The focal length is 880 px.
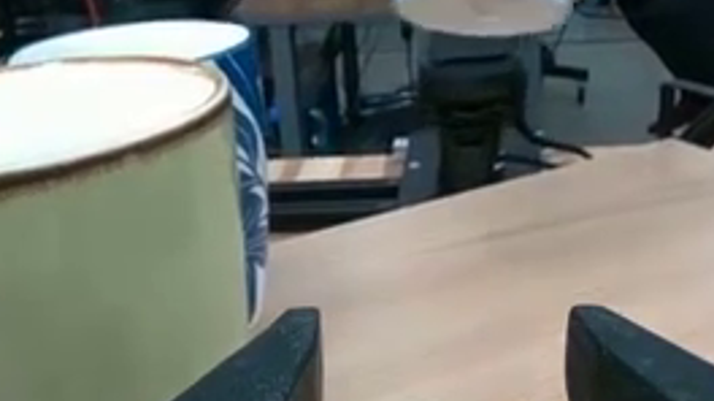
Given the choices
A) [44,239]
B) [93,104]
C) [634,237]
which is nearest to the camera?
[44,239]

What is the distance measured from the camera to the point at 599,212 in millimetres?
409

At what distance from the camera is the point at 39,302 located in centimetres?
16.2

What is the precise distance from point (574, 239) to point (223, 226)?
0.23 m

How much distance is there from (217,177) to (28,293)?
0.05 metres

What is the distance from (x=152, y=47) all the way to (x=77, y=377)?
15.4 centimetres

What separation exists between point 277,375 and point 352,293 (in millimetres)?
269

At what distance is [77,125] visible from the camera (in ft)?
0.58

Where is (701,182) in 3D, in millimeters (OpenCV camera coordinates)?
(172, -9, 434)

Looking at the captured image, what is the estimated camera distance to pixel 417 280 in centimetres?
36.0

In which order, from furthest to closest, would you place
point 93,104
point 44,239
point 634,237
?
1. point 634,237
2. point 93,104
3. point 44,239

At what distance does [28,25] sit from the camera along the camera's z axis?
399.8 cm

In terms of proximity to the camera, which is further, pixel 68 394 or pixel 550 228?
pixel 550 228

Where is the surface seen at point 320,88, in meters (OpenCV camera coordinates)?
(-0.110, -0.339, 2.647)

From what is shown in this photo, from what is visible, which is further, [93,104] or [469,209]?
[469,209]

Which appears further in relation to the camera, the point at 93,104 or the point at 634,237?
the point at 634,237

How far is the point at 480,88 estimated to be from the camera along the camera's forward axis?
0.65 metres

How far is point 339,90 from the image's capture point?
282.7 centimetres

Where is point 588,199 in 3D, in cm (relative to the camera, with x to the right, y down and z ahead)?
(11.2, -0.1, 42.4)

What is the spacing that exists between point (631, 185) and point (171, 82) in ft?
0.97

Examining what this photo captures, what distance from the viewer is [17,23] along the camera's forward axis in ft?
13.10

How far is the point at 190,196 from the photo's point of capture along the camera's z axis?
0.18 m

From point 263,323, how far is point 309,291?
30mm
